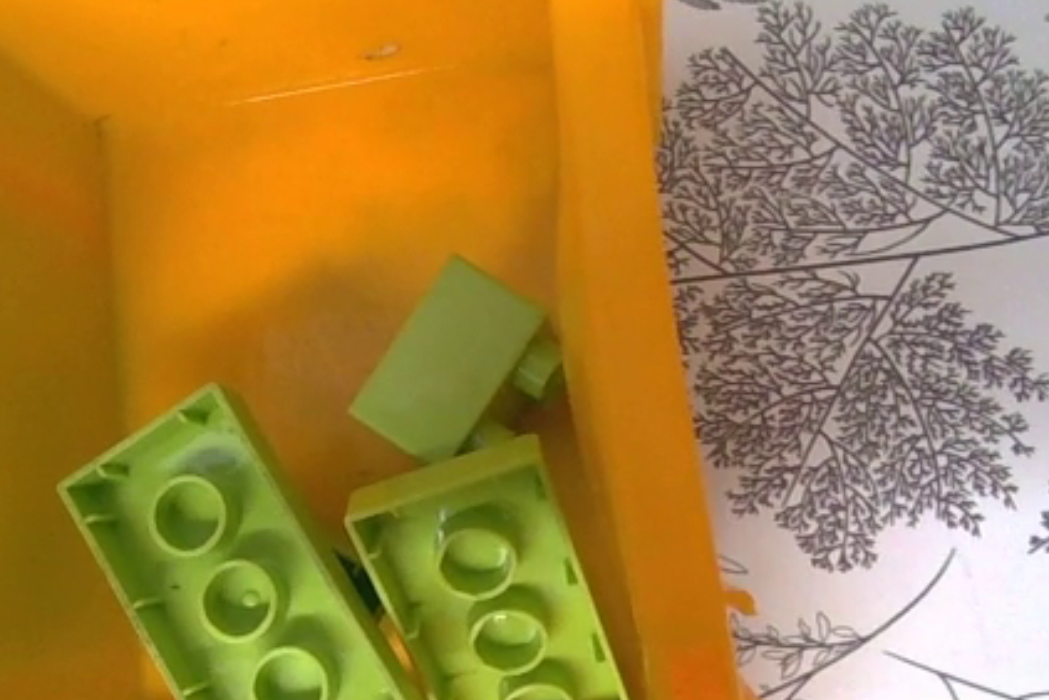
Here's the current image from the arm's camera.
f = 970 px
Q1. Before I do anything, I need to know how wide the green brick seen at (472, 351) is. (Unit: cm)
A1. 2.4 centimetres.

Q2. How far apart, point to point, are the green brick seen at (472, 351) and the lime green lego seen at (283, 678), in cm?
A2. 6.0 centimetres.

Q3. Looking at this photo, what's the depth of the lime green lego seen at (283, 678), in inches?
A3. 6.0 inches.

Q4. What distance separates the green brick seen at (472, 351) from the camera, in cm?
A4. 15.7 centimetres.

